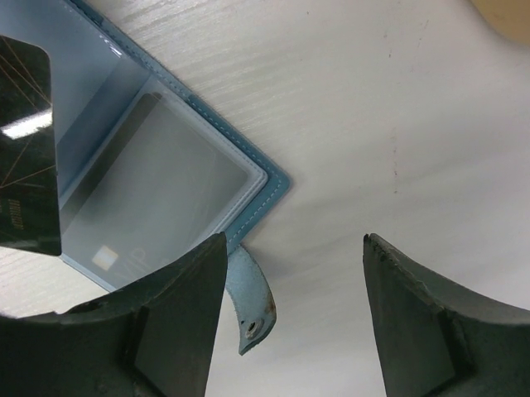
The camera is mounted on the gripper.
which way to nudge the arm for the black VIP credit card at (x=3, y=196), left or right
Left.

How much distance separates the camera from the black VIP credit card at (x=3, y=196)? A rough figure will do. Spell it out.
Twelve centimetres.

